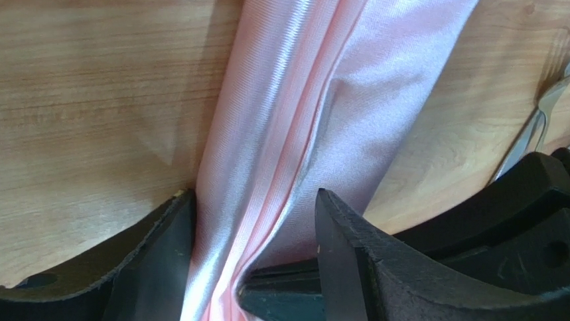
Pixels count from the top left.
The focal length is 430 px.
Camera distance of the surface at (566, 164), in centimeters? 14.8 cm
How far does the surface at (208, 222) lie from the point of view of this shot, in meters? 0.151 m
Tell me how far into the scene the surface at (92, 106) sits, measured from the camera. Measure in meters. 0.111 m
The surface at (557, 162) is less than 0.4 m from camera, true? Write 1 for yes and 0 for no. 1
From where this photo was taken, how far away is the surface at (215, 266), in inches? 6.4 in
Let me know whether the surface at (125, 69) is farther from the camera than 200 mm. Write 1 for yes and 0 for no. 0
